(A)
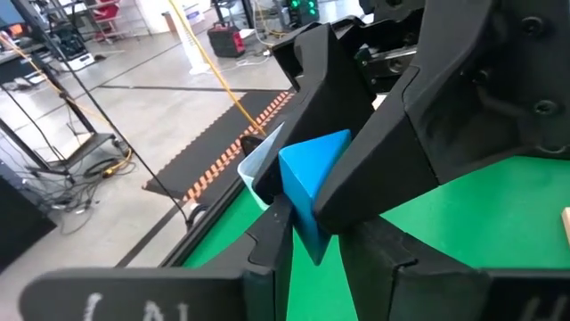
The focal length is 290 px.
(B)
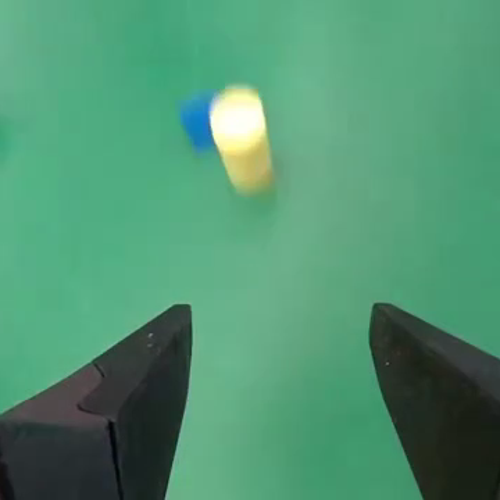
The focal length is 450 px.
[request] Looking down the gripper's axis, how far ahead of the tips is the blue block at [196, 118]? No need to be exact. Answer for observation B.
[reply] about 21 cm
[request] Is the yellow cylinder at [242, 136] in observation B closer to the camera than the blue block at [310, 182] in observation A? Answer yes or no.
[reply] no
